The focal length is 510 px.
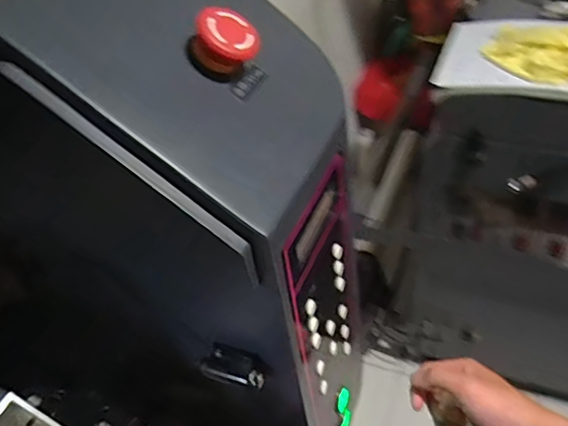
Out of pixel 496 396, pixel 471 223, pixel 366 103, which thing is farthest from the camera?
pixel 366 103

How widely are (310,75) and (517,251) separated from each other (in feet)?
3.026

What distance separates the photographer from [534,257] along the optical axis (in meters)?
1.100

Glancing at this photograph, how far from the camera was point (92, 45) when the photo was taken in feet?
1.095

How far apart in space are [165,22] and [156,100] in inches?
2.10

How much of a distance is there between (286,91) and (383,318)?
4.060 feet

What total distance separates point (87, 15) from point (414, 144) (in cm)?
84.6

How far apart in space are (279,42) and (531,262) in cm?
97.4

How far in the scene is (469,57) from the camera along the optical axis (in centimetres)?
96.0

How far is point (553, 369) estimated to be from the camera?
4.380 feet

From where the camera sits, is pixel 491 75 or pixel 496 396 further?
pixel 491 75

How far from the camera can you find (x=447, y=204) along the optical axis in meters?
1.110

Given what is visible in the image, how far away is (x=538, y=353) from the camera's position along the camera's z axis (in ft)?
4.320

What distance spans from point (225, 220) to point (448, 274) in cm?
107.5

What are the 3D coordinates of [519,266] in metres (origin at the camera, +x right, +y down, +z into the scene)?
(0.545, 0.122, 1.131)

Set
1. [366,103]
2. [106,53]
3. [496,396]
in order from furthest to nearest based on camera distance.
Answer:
[366,103], [496,396], [106,53]

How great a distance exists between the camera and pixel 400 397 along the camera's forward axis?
154.3cm

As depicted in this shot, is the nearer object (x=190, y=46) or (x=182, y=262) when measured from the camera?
(x=190, y=46)

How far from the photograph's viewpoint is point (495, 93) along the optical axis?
2.871 ft

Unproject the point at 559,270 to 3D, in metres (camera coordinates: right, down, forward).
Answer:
(0.621, 0.129, 1.095)

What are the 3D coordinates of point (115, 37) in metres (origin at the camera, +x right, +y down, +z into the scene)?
(-0.109, -0.116, 0.336)

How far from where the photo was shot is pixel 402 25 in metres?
1.910
